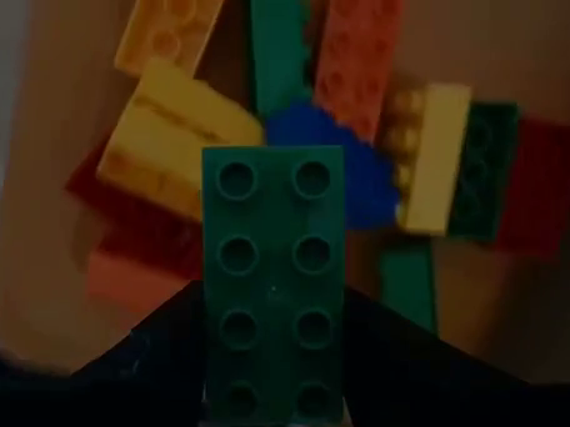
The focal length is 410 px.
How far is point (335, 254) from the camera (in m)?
0.088
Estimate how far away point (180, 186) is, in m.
0.159
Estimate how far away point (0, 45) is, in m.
0.184
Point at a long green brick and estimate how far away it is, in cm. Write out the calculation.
Location: (270, 93)
Edges: (252, 58), (309, 56)
Size in pixels = sqrt((309 - 252)**2 + (58 - 56)**2) = 57 px
Physical size ~ 2.3 cm
Distance = focal length * physical size / size in pixels = 410 * 2.3 / 57 = 16.5 cm
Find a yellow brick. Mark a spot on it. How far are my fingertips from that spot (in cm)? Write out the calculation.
Where the fingertips would meet: pixel (272, 295), depth ~ 10.9 cm
Yellow brick: pixel (425, 106), depth ~ 17.5 cm
Ahead = object depth - fingertip depth = 17.5 - 10.9 = 6.6 cm
Right of the fingertips ~ 7.3 cm
Down from the fingertips ~ -7.0 cm
Straight-line distance = sqrt(ahead**2 + right**2 + down**2) = sqrt(6.6**2 + 7.3**2 + (-7.0)**2) = 12.1 cm
